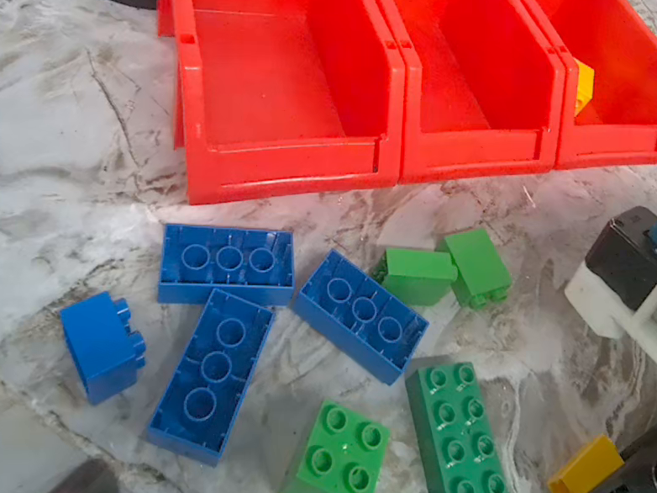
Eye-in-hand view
longest side of the blue lego near (346, 304):
0.065 m
the blue lego near (346, 304) width across:
0.038 m
the small green brick near (464, 473) / the blue lego near (346, 304) distance:
0.094 m
